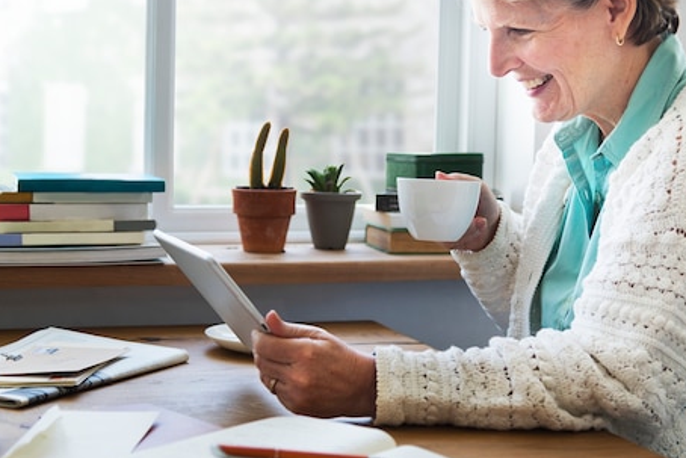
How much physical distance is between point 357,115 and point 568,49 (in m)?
0.87

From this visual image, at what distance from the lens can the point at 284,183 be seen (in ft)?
7.59

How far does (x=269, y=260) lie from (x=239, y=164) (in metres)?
0.36

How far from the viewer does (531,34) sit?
1.59m

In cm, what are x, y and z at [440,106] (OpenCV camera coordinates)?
(22, -27, 246)

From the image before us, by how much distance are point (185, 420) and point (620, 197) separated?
62cm

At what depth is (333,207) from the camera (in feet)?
7.04

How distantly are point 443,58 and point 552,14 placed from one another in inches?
35.4

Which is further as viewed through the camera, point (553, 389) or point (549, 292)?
point (549, 292)

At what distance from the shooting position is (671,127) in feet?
4.66

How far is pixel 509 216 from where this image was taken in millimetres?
1876

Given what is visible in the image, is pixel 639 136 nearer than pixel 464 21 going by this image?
Yes

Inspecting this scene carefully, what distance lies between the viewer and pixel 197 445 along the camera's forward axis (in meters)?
1.14

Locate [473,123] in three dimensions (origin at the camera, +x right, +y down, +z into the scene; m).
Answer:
(0.29, -0.23, 2.43)

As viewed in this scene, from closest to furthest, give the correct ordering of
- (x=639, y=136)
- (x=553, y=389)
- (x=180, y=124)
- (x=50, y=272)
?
(x=553, y=389) < (x=639, y=136) < (x=50, y=272) < (x=180, y=124)

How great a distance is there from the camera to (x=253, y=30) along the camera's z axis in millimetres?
2281

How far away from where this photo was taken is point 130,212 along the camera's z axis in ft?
6.44

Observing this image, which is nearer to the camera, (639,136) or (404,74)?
(639,136)

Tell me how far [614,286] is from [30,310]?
116 centimetres

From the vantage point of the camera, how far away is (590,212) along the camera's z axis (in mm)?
1738

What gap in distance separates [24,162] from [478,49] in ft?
3.26

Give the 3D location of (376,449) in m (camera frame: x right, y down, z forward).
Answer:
(0.04, 0.23, 1.15)

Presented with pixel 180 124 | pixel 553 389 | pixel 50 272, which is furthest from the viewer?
pixel 180 124
